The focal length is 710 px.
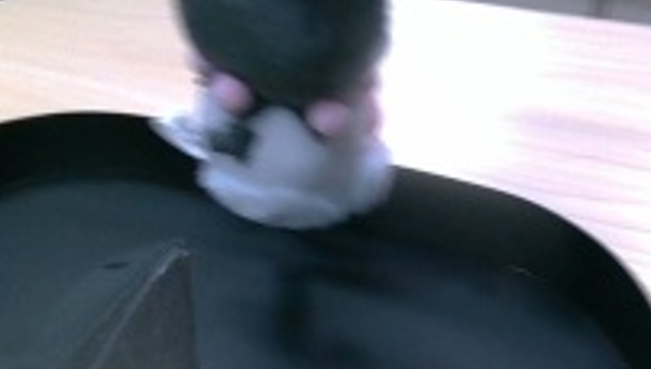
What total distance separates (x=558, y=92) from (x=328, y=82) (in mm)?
225

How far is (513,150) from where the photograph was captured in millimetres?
328

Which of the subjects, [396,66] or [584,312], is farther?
[396,66]

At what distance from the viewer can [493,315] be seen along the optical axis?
0.224m

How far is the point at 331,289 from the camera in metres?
0.243

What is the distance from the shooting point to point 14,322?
0.247 metres

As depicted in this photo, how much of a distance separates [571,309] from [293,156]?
101 mm

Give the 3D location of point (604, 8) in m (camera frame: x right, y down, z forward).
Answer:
(0.554, -0.351, 1.368)

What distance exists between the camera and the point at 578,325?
0.214 metres

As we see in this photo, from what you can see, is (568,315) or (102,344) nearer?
(102,344)

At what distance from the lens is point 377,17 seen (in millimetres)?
190

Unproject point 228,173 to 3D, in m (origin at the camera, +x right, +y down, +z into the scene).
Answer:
(-0.028, -0.003, 0.213)

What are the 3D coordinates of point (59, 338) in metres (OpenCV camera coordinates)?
(-0.027, 0.016, 0.075)

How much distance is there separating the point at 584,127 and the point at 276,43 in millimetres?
210

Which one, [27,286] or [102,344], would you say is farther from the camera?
[27,286]

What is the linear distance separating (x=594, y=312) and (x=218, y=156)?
124 mm

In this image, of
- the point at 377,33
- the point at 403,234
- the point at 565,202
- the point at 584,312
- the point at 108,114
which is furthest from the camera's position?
the point at 108,114

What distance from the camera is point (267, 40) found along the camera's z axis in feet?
0.609

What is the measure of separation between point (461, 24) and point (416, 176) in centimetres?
26.7

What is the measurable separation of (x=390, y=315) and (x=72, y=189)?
6.45 inches

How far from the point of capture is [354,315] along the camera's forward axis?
0.231 meters

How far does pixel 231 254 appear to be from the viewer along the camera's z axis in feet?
0.879

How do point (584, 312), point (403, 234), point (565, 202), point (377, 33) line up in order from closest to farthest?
point (377, 33)
point (584, 312)
point (403, 234)
point (565, 202)
